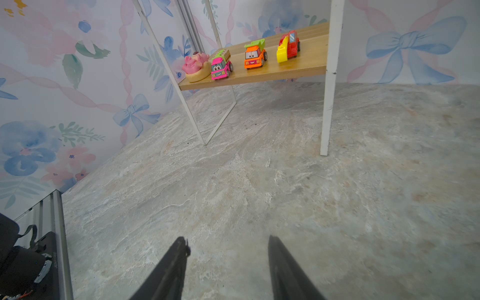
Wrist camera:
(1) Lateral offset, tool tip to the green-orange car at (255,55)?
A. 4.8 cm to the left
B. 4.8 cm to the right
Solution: B.
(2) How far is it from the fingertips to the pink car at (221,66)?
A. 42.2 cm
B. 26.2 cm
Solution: B.
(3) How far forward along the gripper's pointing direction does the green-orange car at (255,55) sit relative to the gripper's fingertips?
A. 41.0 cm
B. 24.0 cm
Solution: B.
